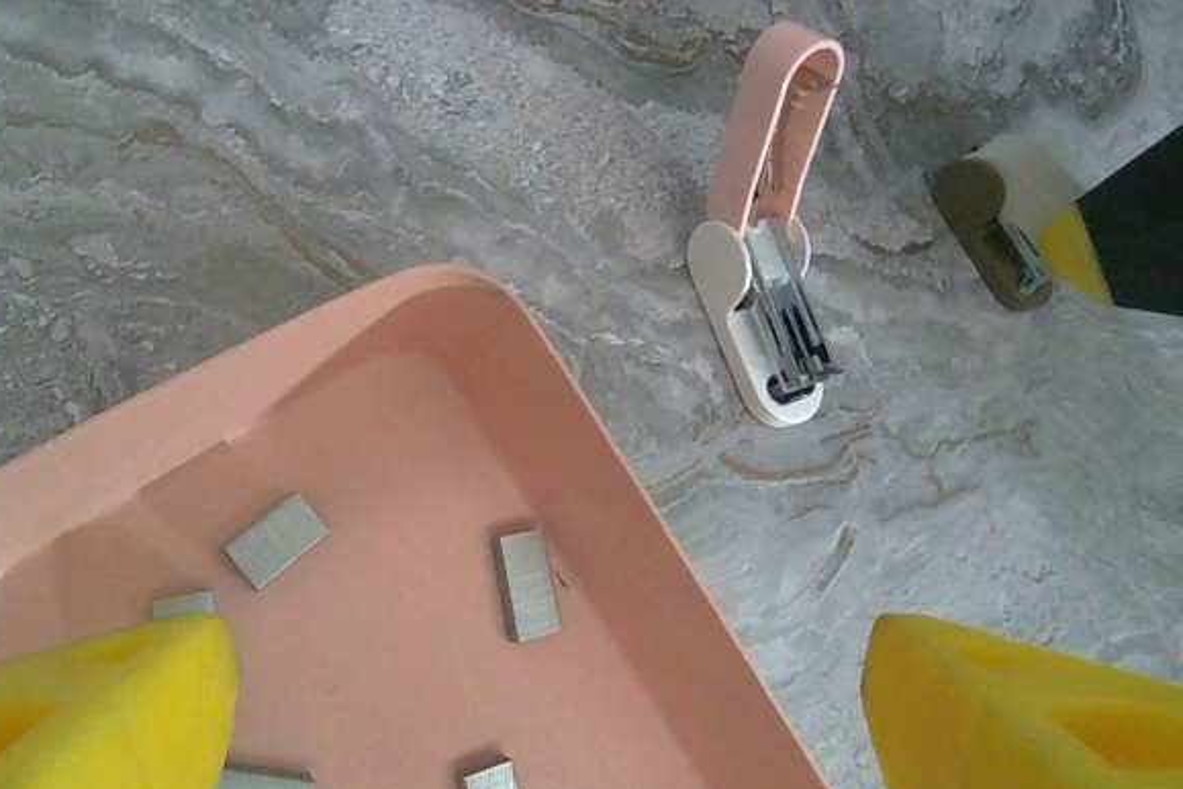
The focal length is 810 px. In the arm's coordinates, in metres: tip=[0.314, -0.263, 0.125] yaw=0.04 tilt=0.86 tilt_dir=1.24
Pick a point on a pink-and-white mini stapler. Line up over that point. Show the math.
Pink-and-white mini stapler: at (748, 256)
Where the gripper would land: (375, 649)
Error right in the picture ≈ 0.094 m
Error up in the picture ≈ 0.106 m
Picture right, in the arm's axes = (cos(yaw), sin(yaw)) = (cos(0.04), sin(0.04)) = (0.999, 0.040)
Picture up, in the arm's axes = (-sin(yaw), cos(yaw)) = (-0.040, 0.999)
Move = error right × picture right + error up × picture up = 0.094 × (0.999, 0.040) + 0.106 × (-0.040, 0.999) = (0.090, 0.110) m
New position = tip + move = (0.314, -0.263) + (0.090, 0.110) = (0.404, -0.153) m
Distance to move = √(0.090² + 0.110²) = 0.142 m
Lined up already (within 0.02 m)? 0.142 ≥ 0.02, so no
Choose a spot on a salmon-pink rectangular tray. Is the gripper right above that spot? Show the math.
Salmon-pink rectangular tray: at (413, 407)
Where the gripper would land: (375, 649)
Error right in the picture ≈ 0.005 m
Error up in the picture ≈ 0.058 m
Picture right, in the arm's axes = (cos(yaw), sin(yaw)) = (cos(0.04), sin(0.04)) = (0.999, 0.040)
Picture up, in the arm's axes = (-sin(yaw), cos(yaw)) = (-0.040, 0.999)
Move = error right × picture right + error up × picture up = 0.005 × (0.999, 0.040) + 0.058 × (-0.040, 0.999) = (0.003, 0.058) m
New position = tip + move = (0.314, -0.263) + (0.003, 0.058) = (0.317, -0.205) m
Distance to move = √(0.003² + 0.058²) = 0.058 m
Lined up (within 0.02 m)? 0.058 ≥ 0.02, so no
